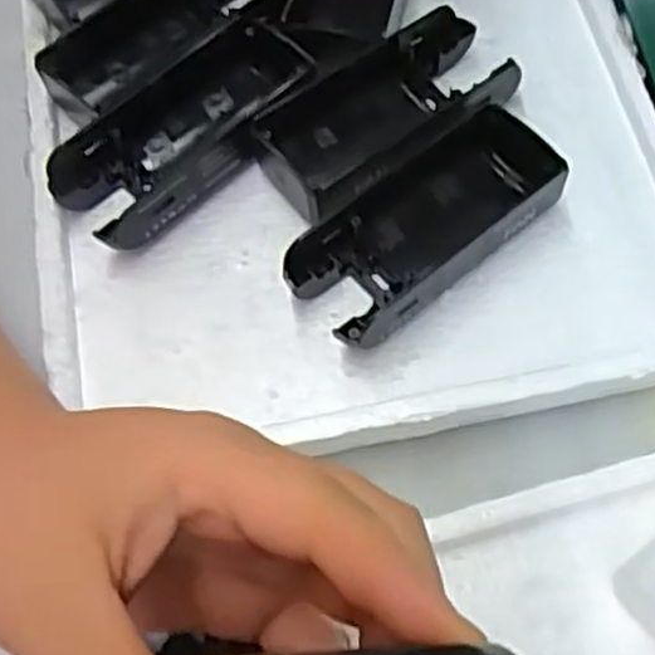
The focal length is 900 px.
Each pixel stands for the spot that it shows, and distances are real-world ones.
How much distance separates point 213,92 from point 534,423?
7.54 inches

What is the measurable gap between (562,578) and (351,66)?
215mm

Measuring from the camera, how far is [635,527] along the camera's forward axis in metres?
0.301

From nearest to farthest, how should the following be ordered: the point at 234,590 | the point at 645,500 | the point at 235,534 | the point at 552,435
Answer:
the point at 235,534 → the point at 234,590 → the point at 645,500 → the point at 552,435

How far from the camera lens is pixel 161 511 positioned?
7.94 inches

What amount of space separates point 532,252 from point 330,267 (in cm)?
8.2

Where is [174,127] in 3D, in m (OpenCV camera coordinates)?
(-0.063, -0.083, 0.382)

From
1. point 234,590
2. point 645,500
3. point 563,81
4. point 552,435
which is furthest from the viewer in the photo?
point 563,81

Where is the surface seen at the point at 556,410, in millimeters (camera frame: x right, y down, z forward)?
(86, 31, 333)

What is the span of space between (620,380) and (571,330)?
2.7 centimetres

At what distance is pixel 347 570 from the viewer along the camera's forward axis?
0.618 feet

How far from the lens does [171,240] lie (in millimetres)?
358

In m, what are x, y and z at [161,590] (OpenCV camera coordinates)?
(-0.043, 0.069, 0.237)

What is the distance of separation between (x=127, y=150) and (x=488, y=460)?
18.5 cm

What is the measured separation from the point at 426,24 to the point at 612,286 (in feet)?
0.437

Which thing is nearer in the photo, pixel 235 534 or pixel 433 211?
pixel 235 534

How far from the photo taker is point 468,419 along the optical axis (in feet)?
1.053

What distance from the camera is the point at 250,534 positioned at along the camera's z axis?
0.653 ft

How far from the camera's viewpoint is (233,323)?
34.6cm

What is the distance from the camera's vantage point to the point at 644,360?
318 mm

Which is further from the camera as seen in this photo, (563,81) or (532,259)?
(563,81)

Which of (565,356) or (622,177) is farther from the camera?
(622,177)

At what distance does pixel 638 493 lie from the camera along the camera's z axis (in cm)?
30.1
